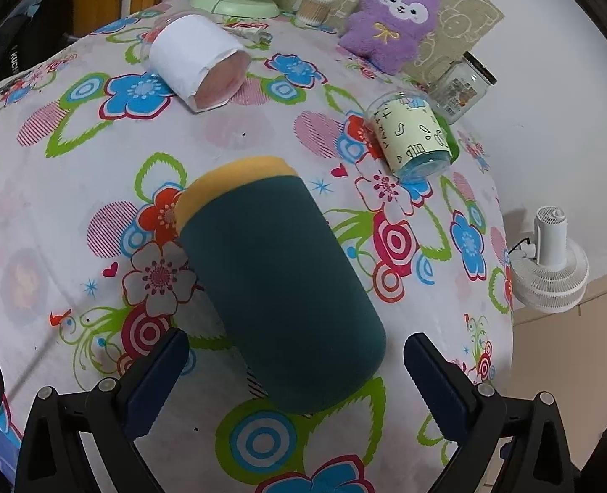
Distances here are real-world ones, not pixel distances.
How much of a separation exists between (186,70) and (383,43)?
1.180 feet

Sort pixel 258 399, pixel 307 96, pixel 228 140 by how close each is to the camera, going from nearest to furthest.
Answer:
pixel 258 399 < pixel 228 140 < pixel 307 96

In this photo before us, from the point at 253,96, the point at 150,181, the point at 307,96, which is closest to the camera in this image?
the point at 150,181

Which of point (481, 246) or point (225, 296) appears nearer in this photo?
point (225, 296)

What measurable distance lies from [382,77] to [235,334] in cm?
43.8

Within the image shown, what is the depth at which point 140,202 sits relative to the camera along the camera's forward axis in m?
0.13

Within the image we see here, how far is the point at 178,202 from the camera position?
0.10m

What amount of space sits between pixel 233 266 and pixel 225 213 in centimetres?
2.0

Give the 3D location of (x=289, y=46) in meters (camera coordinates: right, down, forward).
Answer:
(-0.016, -0.285, 0.285)

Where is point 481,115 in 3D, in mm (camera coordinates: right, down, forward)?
(416, -310, 440)

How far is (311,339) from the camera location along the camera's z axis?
0.297ft

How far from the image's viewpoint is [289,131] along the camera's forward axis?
0.20 meters

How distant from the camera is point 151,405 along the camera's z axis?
6.6cm

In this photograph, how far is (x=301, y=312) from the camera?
9.2 centimetres

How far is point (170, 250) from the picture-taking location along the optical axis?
13.1 centimetres

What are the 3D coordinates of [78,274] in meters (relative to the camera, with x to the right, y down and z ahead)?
(-0.125, 0.014, 0.103)

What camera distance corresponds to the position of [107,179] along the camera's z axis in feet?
0.42

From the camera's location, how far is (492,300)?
0.784 feet

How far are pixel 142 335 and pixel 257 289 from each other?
0.07 meters

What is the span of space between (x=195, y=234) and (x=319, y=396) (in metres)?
0.08

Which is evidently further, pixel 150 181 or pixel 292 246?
pixel 150 181

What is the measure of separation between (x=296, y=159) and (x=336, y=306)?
133 mm

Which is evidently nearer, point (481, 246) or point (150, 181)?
point (150, 181)
